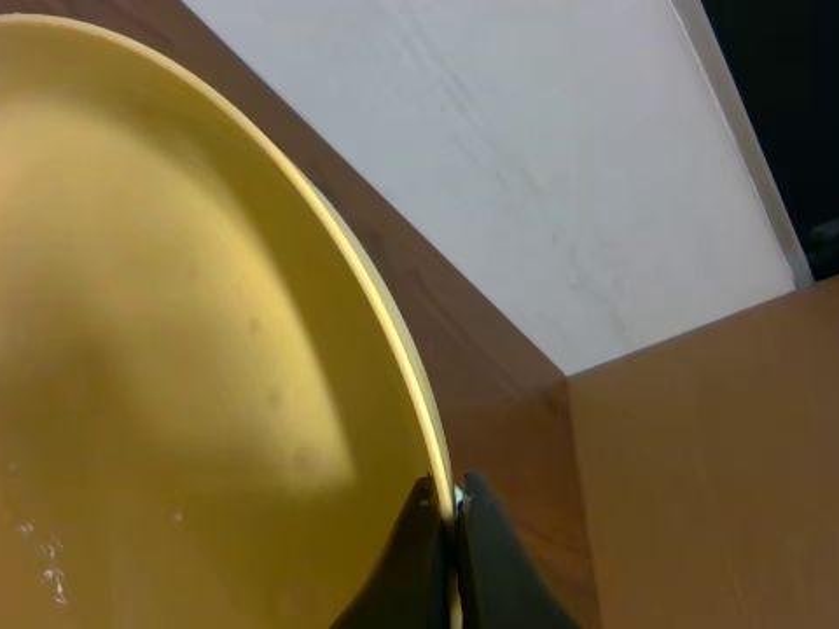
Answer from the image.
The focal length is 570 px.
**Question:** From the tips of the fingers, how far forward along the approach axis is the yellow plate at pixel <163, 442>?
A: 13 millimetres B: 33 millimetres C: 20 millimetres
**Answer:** B

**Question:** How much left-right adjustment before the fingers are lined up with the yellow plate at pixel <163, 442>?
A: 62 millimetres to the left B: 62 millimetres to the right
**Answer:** A

